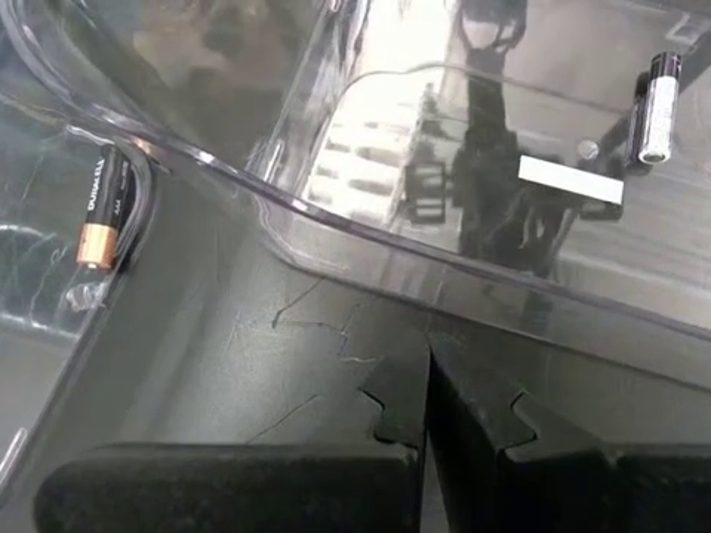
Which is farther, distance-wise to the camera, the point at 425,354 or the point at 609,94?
the point at 609,94

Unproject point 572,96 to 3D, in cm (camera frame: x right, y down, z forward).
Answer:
(9.3, -7.3, 20.1)

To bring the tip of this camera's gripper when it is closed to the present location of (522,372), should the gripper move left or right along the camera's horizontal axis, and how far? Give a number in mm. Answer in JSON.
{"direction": "right", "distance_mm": 46}

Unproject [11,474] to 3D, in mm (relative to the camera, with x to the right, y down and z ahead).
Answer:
(-113, 68, 161)

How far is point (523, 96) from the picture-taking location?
0.657 feet

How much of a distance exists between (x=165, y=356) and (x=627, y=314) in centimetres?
17.3

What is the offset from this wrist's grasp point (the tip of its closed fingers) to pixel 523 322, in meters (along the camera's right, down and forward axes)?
(0.048, 0.001, 0.069)

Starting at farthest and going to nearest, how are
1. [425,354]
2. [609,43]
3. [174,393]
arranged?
1. [609,43]
2. [174,393]
3. [425,354]

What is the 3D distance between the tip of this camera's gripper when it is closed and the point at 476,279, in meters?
0.081

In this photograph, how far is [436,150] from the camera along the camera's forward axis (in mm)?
194

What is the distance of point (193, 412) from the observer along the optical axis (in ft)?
0.550

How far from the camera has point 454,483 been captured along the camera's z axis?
76mm

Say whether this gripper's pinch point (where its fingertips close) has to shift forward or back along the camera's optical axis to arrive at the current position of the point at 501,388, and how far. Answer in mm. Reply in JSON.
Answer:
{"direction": "back", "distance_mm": 35}

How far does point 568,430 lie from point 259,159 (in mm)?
160

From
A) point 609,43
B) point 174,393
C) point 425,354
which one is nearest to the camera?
point 425,354

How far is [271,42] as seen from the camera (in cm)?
20.5

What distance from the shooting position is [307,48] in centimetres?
20.5

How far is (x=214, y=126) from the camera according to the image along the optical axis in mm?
195

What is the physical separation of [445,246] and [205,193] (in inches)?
3.74

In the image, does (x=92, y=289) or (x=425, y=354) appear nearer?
(x=425, y=354)

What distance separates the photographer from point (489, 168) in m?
0.192

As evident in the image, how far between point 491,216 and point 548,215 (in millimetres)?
24

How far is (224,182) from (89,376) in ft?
0.278

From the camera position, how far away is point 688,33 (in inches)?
8.22

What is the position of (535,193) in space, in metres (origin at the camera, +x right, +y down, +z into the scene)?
(0.073, -0.030, 0.190)

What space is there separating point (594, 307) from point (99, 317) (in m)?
0.183
